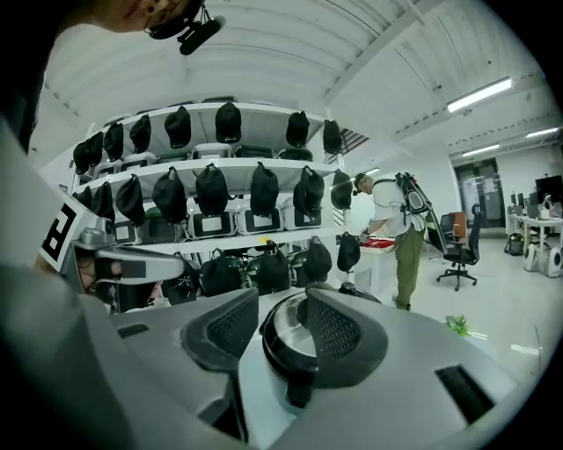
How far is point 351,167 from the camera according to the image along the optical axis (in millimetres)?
4149

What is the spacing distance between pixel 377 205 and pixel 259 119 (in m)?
1.241

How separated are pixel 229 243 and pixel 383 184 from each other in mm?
1353

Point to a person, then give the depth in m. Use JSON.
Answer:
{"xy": [401, 236], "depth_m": 0.929}

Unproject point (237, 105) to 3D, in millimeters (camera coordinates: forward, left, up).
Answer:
(650, 265, 752)

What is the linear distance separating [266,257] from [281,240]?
0.121m

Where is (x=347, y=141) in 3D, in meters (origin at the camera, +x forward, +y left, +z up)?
(3.494, -2.123, 2.563)

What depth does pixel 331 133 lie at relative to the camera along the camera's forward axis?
0.763 metres

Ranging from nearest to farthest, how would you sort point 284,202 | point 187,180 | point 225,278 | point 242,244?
1. point 225,278
2. point 242,244
3. point 187,180
4. point 284,202

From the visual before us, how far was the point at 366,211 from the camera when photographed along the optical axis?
12.584 ft

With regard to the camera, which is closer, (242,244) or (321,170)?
(242,244)

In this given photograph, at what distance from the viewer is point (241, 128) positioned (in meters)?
0.882

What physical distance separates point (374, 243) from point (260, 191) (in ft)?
4.531

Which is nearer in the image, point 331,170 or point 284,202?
point 331,170

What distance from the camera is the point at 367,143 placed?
282.6 centimetres

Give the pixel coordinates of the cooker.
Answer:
(284, 339)

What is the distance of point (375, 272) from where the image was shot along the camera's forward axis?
3.526 feet

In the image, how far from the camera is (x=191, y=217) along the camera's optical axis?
0.743 metres

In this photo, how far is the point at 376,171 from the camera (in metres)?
3.570
